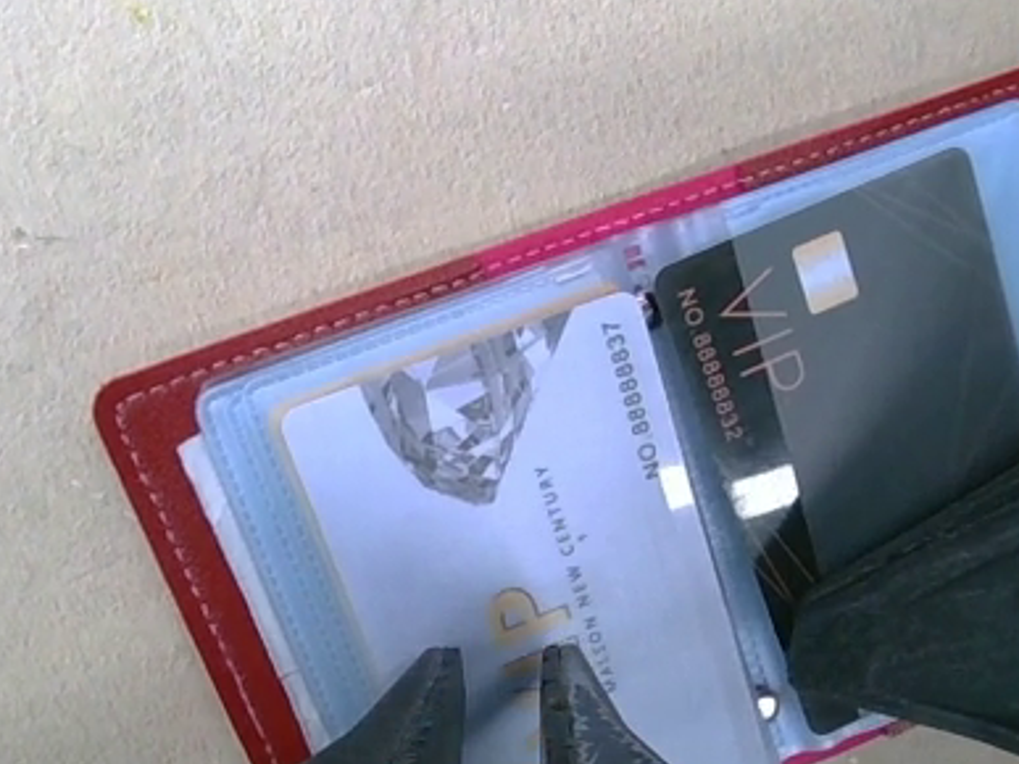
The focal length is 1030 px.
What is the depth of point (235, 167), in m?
0.143
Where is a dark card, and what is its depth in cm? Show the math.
Position in the image: (843, 341)
Endpoints: (717, 457), (1011, 335)
Apparent size = sqrt((1011 - 717)^2 + (457 - 335)^2) = 318 px
Actual size ≈ 5.3 cm
Distance from the camera = focal length * actual size / apparent size = 1030 * 5.3 / 318 = 17.2 cm
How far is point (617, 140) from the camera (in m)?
0.156
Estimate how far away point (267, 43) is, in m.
0.141
